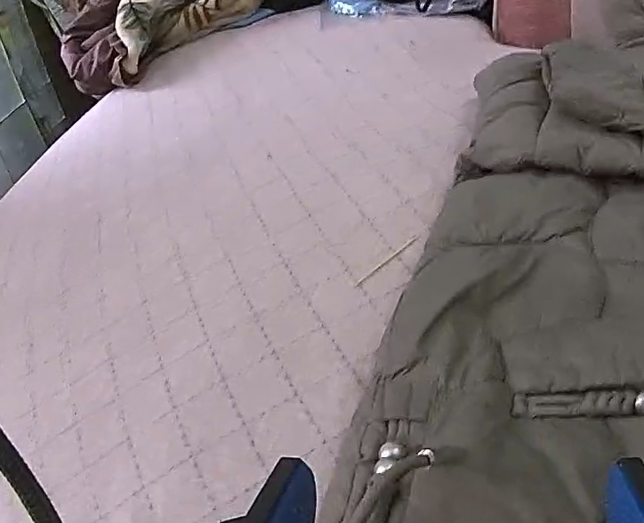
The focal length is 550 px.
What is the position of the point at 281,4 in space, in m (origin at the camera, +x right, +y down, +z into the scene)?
(-0.084, -0.405, 0.805)

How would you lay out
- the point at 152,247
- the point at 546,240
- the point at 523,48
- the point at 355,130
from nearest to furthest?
the point at 546,240 < the point at 152,247 < the point at 355,130 < the point at 523,48

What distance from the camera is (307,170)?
467mm

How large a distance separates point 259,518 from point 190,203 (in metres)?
0.41

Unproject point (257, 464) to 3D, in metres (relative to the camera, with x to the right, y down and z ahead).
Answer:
(-0.036, 0.102, 0.267)

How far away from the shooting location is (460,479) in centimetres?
19.3

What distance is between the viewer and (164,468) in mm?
278

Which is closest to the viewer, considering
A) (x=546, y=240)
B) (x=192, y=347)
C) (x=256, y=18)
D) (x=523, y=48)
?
(x=546, y=240)

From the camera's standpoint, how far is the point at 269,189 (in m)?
0.46

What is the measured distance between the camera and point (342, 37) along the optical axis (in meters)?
0.68

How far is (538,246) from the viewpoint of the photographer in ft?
0.97

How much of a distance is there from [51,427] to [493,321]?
0.935ft

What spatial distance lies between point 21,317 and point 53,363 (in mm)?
86

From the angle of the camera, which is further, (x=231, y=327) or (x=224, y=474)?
(x=231, y=327)

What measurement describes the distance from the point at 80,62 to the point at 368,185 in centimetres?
56.2

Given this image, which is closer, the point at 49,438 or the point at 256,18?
the point at 49,438

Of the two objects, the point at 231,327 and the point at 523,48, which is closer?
the point at 231,327

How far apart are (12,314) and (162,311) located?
17.0 cm

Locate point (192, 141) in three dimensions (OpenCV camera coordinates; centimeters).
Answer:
(-14.1, -12.6, 56.2)

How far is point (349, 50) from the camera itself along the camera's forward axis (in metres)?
0.65

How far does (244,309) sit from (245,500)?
0.13 m

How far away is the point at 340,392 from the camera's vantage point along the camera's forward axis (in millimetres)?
289

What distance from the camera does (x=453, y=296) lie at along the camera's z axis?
0.887ft
